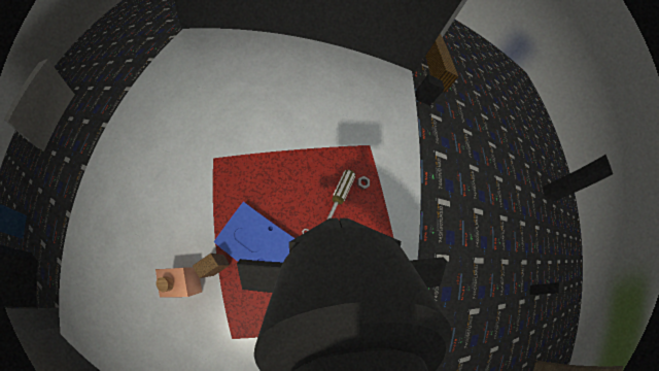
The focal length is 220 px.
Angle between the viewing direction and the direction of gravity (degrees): 23
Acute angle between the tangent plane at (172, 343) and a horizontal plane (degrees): 0
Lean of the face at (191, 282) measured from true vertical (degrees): 1
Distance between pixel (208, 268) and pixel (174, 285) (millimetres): 82
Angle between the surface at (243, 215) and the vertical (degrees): 90
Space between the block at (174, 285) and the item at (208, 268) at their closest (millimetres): 23
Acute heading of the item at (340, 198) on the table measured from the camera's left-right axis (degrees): 65
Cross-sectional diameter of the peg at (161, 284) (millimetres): 25
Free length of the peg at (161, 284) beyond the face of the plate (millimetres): 21
